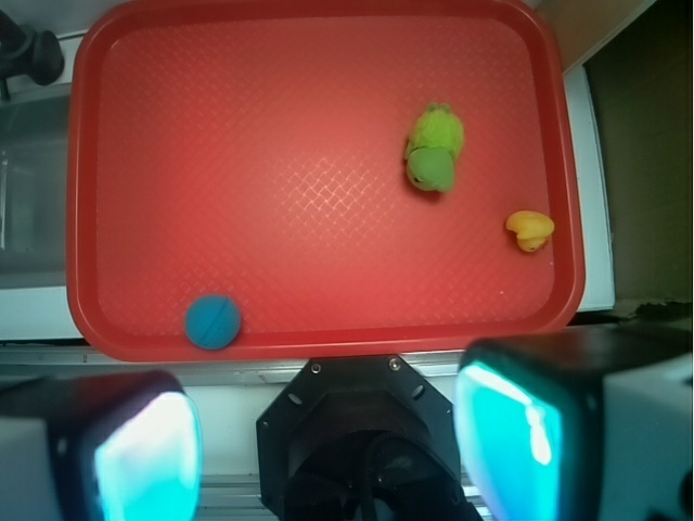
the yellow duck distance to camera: 29 cm.
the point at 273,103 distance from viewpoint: 31 cm.
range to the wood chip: Not found.
